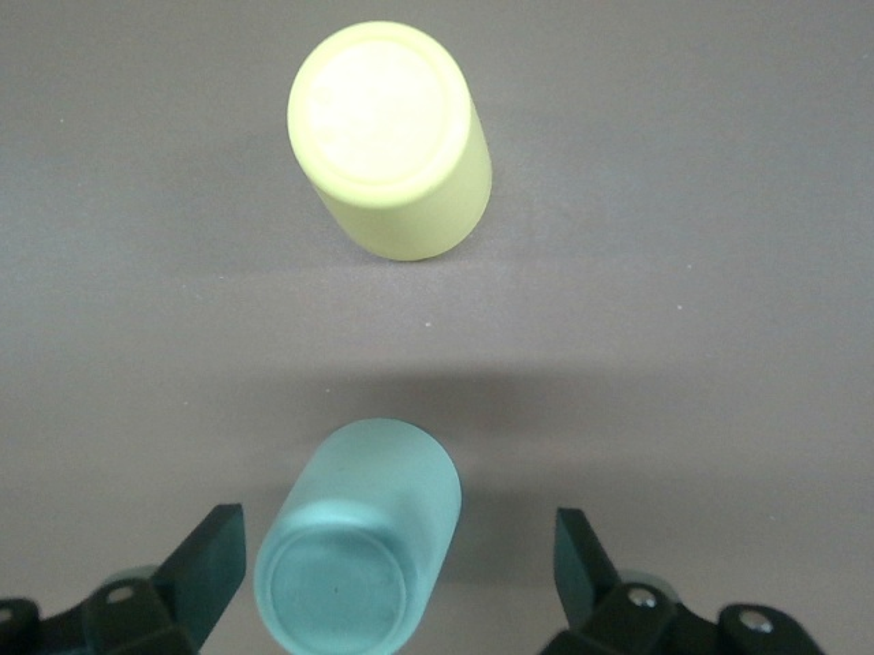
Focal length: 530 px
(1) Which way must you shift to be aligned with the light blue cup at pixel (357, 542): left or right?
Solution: left
